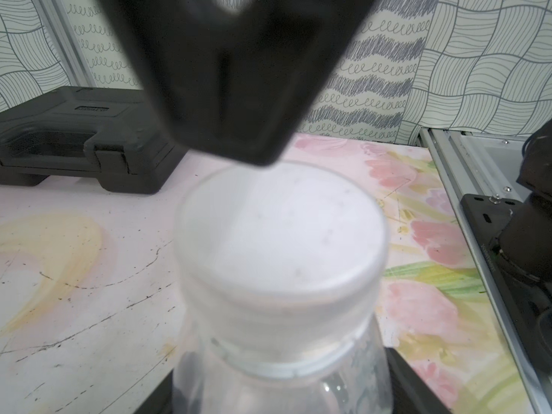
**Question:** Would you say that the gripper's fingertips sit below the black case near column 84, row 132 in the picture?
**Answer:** yes

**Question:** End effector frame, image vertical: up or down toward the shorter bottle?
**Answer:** up

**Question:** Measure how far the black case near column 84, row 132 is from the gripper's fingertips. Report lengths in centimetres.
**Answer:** 37

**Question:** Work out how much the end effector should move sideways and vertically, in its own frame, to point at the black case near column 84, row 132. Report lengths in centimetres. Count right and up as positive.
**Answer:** (-25, 4)

